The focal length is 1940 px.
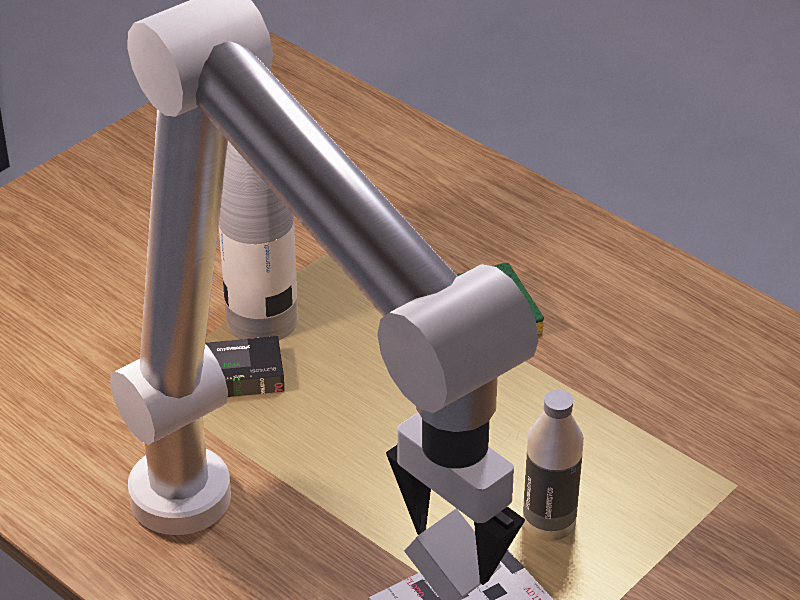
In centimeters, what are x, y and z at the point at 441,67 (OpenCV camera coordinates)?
(8.9, -49.6, 413.4)

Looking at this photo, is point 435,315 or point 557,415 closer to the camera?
point 435,315

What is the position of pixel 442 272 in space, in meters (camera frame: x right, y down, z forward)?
(0.033, -0.021, 1.495)

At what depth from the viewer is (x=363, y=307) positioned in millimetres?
2382

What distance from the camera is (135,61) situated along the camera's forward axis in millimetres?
1646

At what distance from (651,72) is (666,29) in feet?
0.567

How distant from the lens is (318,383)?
7.481 ft

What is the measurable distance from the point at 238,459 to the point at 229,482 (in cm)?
6.9

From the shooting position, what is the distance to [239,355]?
227.7 centimetres

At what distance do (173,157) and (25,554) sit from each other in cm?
58.4

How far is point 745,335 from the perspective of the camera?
7.695 ft

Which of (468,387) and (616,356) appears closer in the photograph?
(468,387)

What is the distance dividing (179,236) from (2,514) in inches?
19.86

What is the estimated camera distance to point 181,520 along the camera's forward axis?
81.92 inches

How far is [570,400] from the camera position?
1996mm

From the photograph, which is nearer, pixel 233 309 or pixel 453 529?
pixel 453 529

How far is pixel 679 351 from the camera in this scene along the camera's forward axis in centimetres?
232.4

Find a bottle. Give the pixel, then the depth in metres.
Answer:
(256, 255), 2.241 metres
